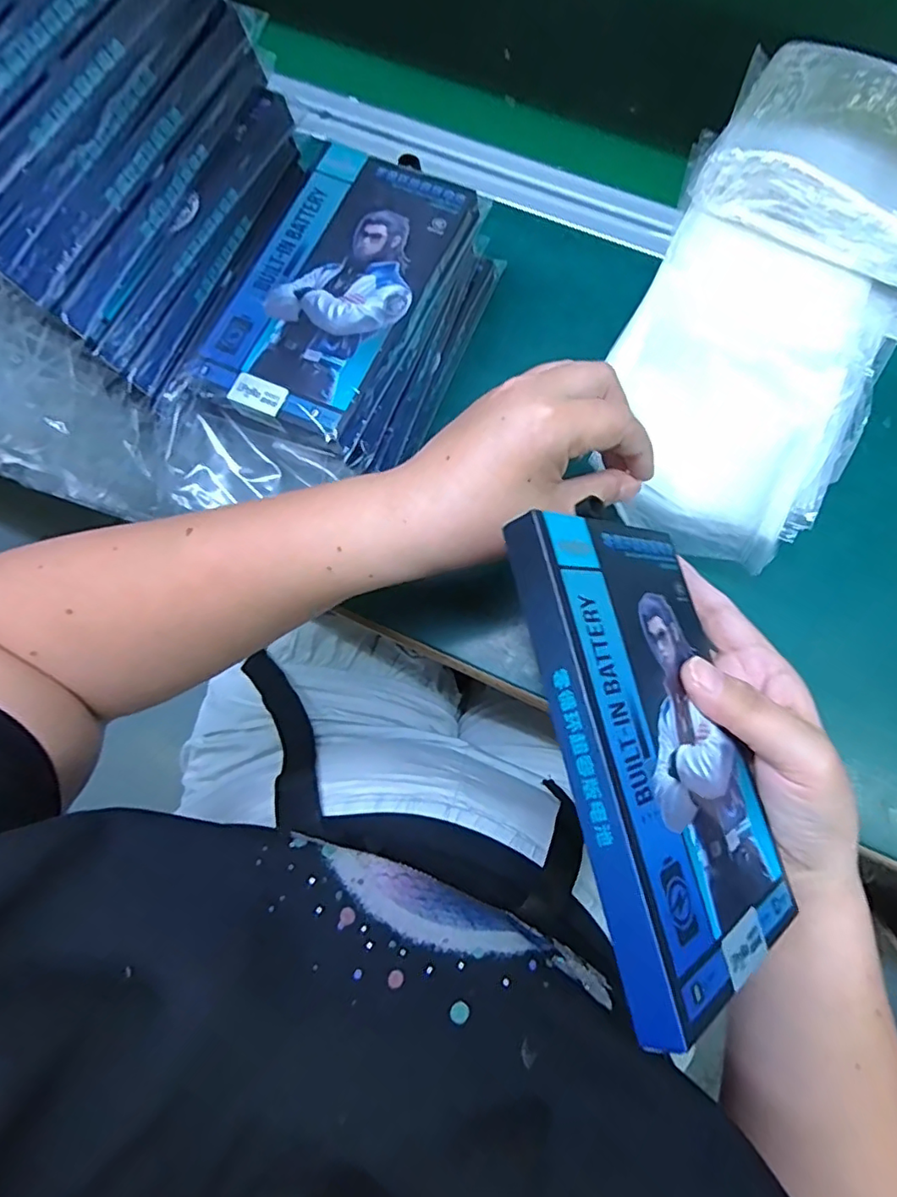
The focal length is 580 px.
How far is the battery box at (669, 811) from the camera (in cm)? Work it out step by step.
Endpoints: (582, 501), (718, 1013)
Real span ≈ 19.3 cm
Apparent span = √((718 - 582)² + (1013 - 501)²) = 530 px
Distance from the camera = focal length · real span / apparent span = 580 · 19.3 / 530 = 21.1 cm
